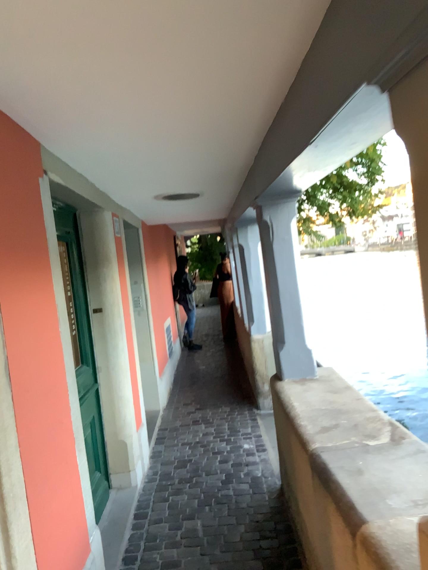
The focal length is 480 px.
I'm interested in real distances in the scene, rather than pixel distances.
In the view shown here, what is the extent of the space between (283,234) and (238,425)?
2.17 m

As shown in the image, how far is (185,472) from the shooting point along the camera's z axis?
3469 mm

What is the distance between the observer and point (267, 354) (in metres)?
4.63

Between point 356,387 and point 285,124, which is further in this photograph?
point 356,387

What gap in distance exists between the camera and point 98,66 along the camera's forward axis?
1358mm

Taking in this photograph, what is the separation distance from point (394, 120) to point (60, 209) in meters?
1.75

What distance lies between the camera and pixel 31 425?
5.06 ft

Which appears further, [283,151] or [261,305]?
[261,305]

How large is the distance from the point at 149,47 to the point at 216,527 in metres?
2.48

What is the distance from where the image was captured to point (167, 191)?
3.45 meters

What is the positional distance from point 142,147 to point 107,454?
2.08 m

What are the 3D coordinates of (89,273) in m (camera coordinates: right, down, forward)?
(-0.84, -0.03, 3.21)

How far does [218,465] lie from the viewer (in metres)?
3.52

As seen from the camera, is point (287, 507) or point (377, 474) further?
point (287, 507)

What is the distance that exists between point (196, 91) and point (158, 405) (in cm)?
381

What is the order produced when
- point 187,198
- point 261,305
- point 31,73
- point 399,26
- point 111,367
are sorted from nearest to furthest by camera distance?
point 399,26
point 31,73
point 111,367
point 187,198
point 261,305

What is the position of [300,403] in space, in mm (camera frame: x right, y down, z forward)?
(452, 639, 2445)

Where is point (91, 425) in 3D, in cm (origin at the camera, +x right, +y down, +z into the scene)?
(-71, 86, 278)

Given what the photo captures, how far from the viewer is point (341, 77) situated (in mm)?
1147

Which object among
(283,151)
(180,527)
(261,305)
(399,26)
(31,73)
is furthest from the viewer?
(261,305)

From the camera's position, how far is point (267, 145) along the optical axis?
216 cm

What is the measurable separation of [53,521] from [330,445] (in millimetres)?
1050

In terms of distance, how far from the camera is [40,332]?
170 cm
